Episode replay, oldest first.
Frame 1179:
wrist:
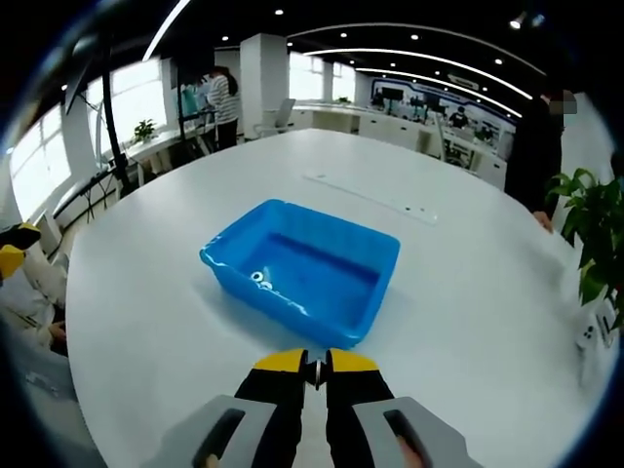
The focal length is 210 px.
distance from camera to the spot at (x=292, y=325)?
17 centimeters
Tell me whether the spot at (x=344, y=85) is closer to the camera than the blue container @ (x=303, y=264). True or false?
false
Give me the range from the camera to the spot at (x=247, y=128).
335 centimeters
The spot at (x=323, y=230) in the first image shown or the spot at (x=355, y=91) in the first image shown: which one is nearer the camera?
the spot at (x=323, y=230) in the first image shown
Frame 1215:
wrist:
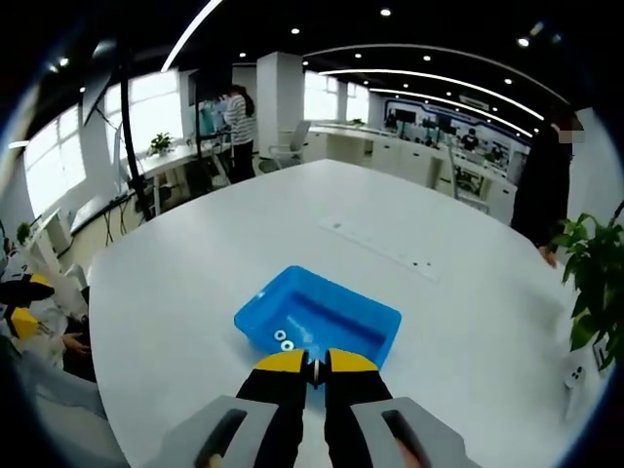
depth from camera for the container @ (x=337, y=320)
28 centimeters
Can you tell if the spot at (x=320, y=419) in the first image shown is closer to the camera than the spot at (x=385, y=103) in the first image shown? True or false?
true
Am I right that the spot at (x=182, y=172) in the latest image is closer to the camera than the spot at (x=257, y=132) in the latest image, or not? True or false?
true
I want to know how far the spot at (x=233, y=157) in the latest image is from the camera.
193 centimeters
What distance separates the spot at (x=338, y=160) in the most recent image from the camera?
306 centimeters
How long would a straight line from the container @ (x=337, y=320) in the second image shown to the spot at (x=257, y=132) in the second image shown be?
439 centimeters
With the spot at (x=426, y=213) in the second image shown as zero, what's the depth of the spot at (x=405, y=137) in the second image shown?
368 centimeters
